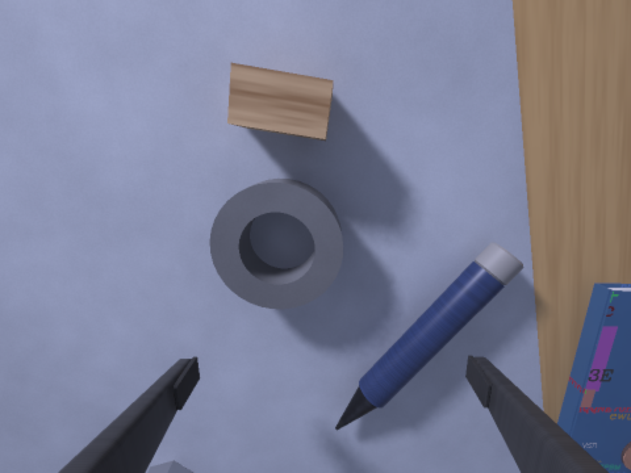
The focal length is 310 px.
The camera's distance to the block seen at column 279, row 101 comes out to 112 millimetres.
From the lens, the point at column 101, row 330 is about 170 millimetres away.
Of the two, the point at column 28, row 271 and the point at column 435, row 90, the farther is the point at column 28, row 271.
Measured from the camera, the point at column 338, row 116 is 136 millimetres away.
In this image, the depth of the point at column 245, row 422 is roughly 182 millimetres.
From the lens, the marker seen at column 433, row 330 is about 144 millimetres away.
